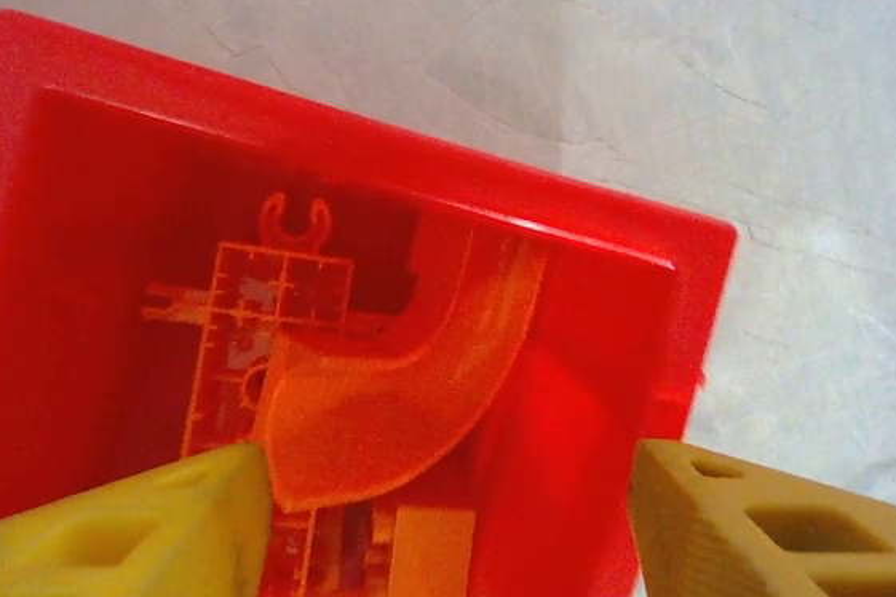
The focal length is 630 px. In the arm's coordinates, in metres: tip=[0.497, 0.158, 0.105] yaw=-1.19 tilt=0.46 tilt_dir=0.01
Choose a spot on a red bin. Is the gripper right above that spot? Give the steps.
Red bin: at (607, 216)
Going straight down, the gripper lands at: (412, 395)
Gap right in the picture: about 0.027 m
Gap up in the picture: about 0.039 m
Picture right, in the arm's axes = (cos(yaw), sin(yaw)) = (cos(-1.19), sin(-1.19)) = (0.372, -0.928)
Picture up, in the arm's axes = (-sin(yaw), cos(yaw)) = (0.928, 0.372)
Move = gap right * picture right + gap up * picture up = 0.027 * (0.372, -0.928) + 0.039 * (0.928, 0.372) = (0.046, -0.011) m
New position = tip + move = (0.497, 0.158) + (0.046, -0.011) = (0.543, 0.147) m
Distance to move = sqrt(0.046^2 + (-0.011)^2) = 0.047 m
Lined up (within 0.02 m)? 0.047 >= 0.02, so no
